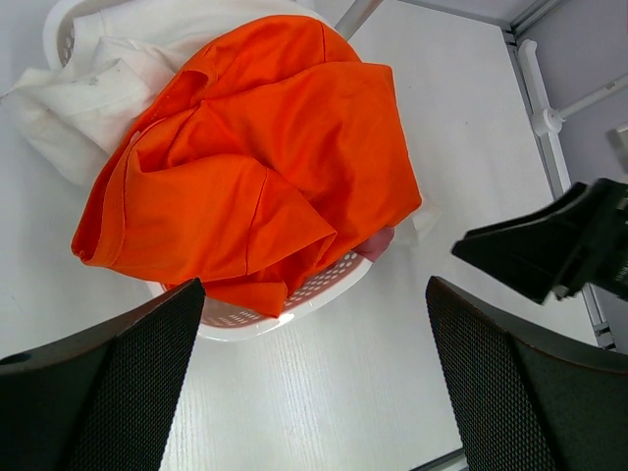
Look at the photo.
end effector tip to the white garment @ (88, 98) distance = 21 centimeters.
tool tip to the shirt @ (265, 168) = 22 centimeters.
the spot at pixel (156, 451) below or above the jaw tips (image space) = Below.
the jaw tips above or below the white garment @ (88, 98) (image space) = Below.
